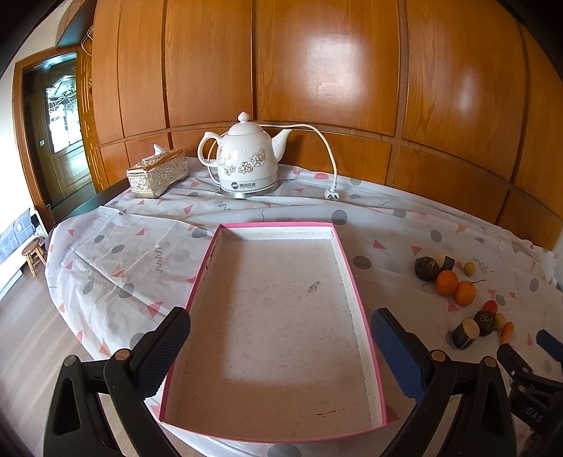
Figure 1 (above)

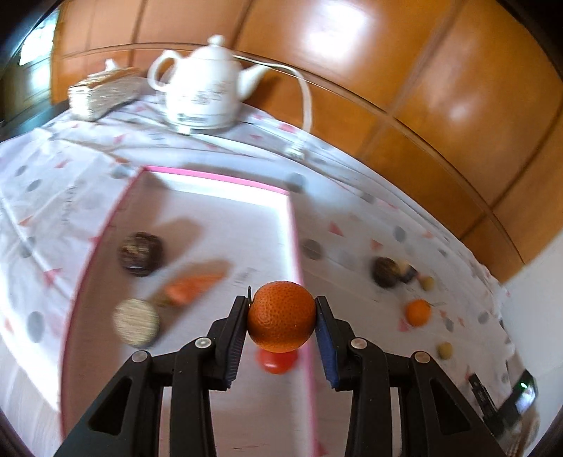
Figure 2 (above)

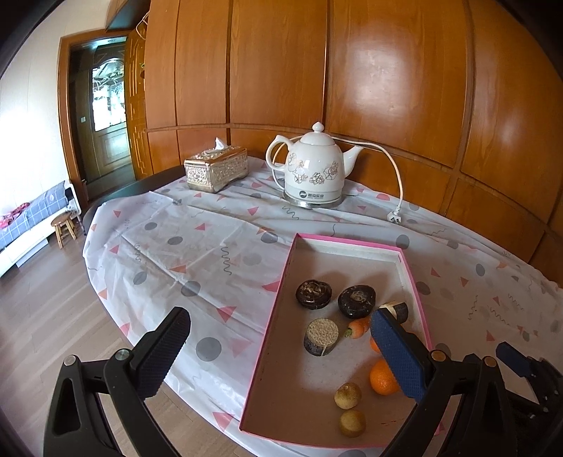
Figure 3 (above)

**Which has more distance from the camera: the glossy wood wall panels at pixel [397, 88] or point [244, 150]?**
Point [244, 150].

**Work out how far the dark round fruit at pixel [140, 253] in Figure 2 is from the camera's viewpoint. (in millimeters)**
Approximately 153 mm.

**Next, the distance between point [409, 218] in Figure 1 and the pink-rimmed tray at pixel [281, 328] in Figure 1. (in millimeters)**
Approximately 339 mm.

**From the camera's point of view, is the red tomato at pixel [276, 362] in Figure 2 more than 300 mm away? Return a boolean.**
False

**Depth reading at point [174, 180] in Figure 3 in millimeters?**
Approximately 654 mm.

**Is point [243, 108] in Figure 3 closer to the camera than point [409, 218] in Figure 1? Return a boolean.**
False

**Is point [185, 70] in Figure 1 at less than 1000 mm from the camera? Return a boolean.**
True

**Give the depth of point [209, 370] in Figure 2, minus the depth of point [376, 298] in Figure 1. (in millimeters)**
-190 mm.

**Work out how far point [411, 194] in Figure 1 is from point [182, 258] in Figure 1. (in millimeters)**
Approximately 526 mm.

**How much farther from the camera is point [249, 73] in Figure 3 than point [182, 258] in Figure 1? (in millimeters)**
224 mm.

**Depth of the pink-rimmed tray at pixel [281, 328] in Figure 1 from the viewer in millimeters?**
Approximately 222 mm.

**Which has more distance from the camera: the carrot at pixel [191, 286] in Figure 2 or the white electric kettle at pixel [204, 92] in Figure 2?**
The white electric kettle.

